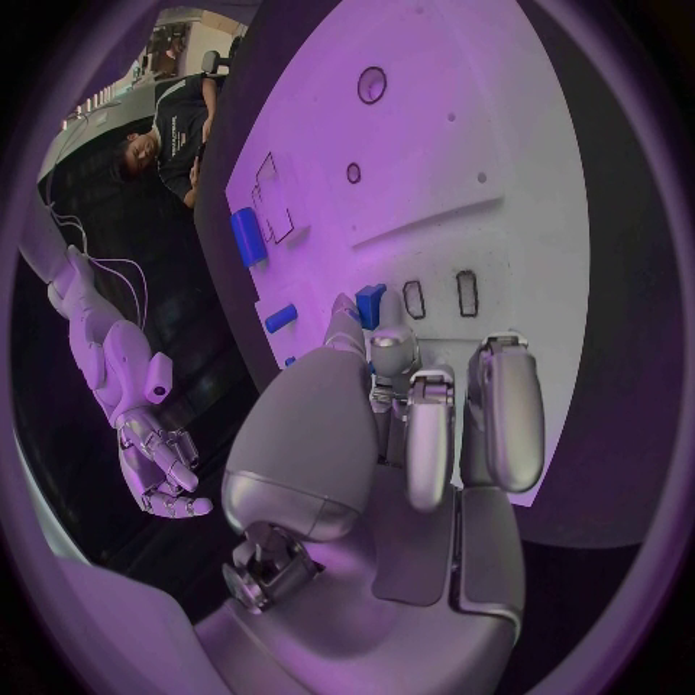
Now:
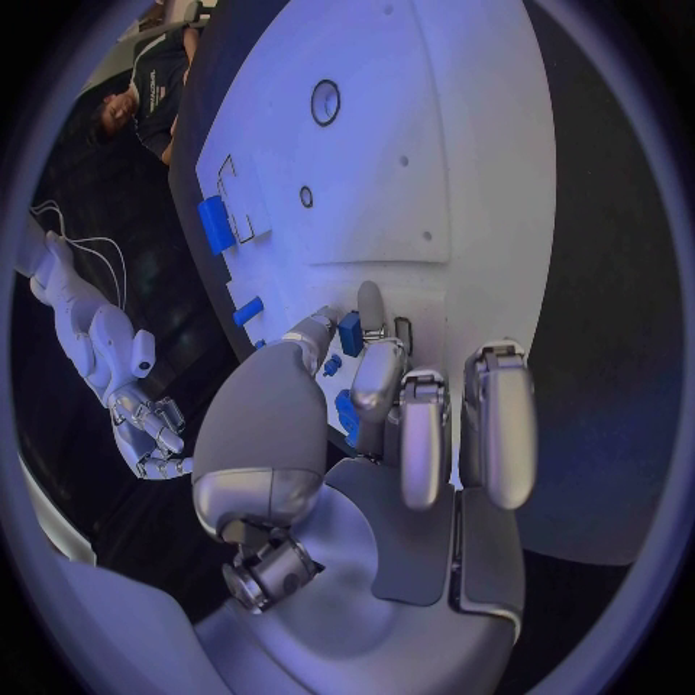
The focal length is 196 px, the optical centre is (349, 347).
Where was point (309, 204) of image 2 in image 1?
[356, 180]
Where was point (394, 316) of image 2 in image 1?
[455, 272]
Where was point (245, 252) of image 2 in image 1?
[277, 261]
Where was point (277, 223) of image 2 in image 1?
[317, 216]
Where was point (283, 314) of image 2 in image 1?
[318, 320]
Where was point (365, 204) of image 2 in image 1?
[416, 165]
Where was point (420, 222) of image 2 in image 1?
[471, 169]
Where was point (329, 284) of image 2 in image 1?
[379, 260]
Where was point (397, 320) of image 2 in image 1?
[459, 276]
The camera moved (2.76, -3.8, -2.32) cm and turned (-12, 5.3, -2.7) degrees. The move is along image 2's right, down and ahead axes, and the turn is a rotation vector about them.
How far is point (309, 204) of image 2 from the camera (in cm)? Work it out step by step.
In image 1: (356, 180)
Lens distortion: too large to triangulate
Depth by eye ~ 12.1 cm
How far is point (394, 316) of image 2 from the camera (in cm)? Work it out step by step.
In image 1: (455, 272)
Lens distortion: too large to triangulate
Depth by eye ~ 12.3 cm
